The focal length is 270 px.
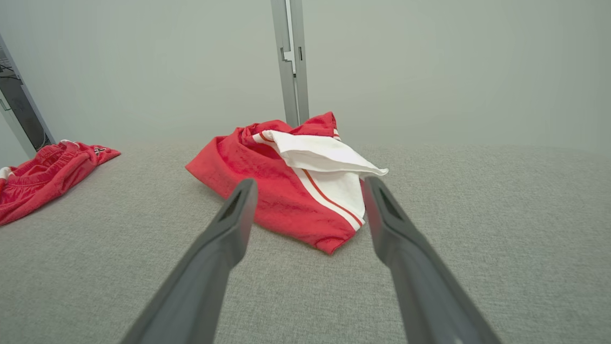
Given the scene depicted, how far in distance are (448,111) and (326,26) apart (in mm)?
399

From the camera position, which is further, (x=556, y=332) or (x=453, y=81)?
(x=453, y=81)

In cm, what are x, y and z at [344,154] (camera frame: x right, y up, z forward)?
(4.2, 1.8, 28.7)

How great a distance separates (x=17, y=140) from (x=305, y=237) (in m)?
1.065

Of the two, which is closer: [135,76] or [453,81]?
[453,81]

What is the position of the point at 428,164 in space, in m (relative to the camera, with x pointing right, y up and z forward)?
(0.175, 0.010, 0.384)

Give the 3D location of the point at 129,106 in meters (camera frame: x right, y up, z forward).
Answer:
(-0.618, 0.230, 0.909)

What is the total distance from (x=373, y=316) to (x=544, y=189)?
10.93 inches

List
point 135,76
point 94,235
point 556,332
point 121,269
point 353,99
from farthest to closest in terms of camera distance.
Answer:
1. point 135,76
2. point 353,99
3. point 94,235
4. point 121,269
5. point 556,332

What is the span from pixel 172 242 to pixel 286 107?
599 millimetres

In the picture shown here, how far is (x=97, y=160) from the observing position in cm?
46.6

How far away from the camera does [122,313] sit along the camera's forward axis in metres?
0.221

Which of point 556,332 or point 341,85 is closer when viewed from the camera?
point 556,332

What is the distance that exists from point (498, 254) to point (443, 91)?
57.9 cm

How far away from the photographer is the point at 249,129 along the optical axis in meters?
0.317

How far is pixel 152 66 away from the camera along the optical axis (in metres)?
0.817

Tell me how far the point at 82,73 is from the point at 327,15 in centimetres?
85.2

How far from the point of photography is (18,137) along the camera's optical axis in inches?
30.90

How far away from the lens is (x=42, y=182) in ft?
1.219

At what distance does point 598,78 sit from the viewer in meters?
0.620

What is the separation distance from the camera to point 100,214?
0.335 m

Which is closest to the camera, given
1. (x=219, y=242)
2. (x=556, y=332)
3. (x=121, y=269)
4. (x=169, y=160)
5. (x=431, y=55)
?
(x=219, y=242)

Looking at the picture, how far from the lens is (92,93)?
91.0cm
